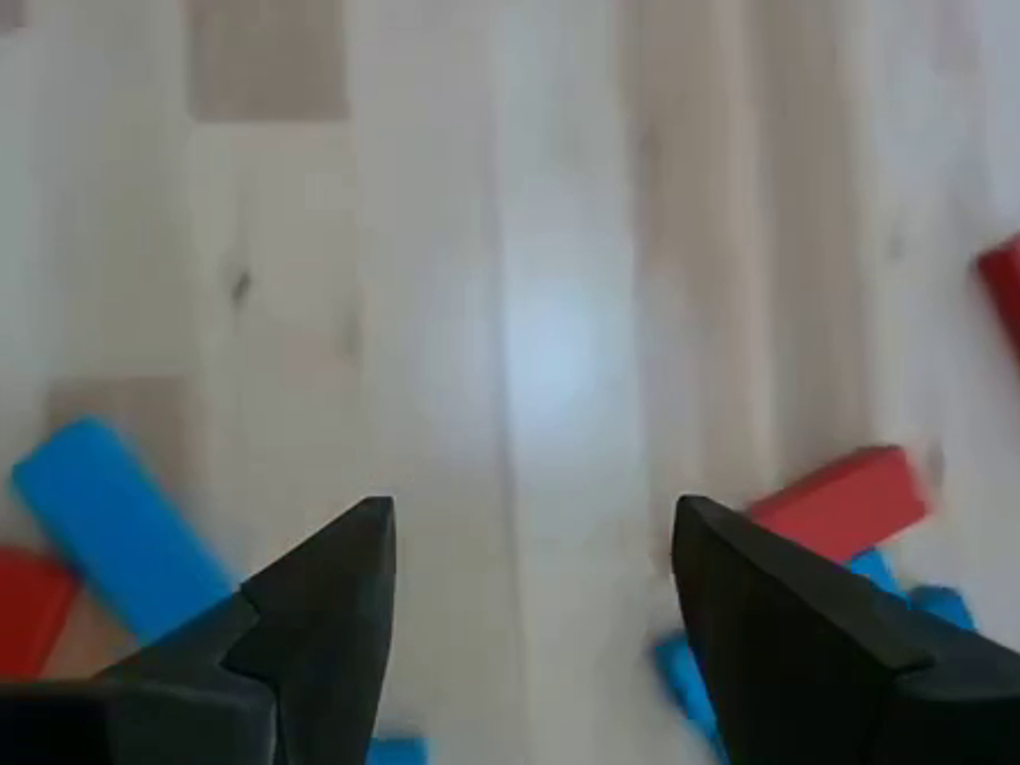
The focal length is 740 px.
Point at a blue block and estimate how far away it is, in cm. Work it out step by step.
Position in the image: (114, 524)
Endpoints: (79, 565), (164, 497)
Span in pixels = √((164 - 79)² + (565 - 497)²) = 109 px
Physical span ≈ 2.7 cm
Distance = focal length · physical span / span in pixels = 740 · 2.7 / 109 = 18.3 cm
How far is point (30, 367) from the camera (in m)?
0.20
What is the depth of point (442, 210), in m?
0.23
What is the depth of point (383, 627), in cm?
9.8
